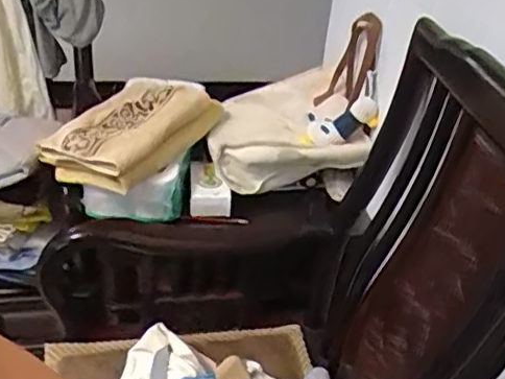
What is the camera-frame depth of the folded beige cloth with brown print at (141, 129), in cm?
124.4
